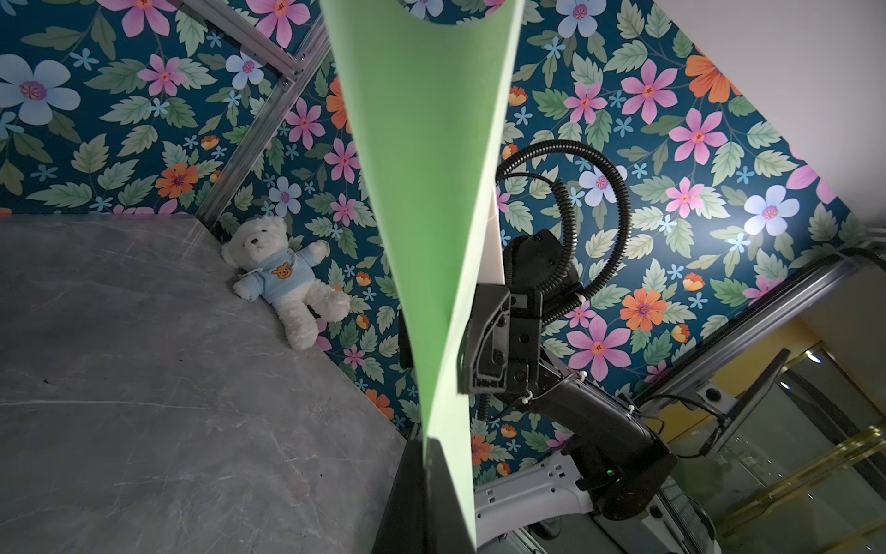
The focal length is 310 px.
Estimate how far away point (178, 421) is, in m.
0.435
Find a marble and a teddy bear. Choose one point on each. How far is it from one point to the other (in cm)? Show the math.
Marble: pixel (186, 437), depth ≈ 42.8 cm
Teddy bear: pixel (278, 278), depth ≈ 69.7 cm
Gap in the image plane ≈ 20.7 cm
Depth gap = 69.7 - 42.8 = 26.9 cm
Distance = sqrt(gap in the image plane^2 + depth gap^2) = sqrt(20.7^2 + 26.9^2) = 33.9 cm
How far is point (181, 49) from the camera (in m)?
0.488
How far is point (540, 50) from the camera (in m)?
0.606
